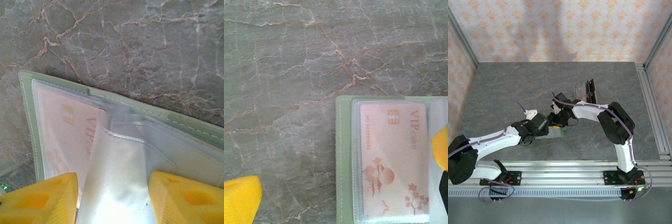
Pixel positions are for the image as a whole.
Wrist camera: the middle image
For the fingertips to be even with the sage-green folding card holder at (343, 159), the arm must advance 0.047 m.
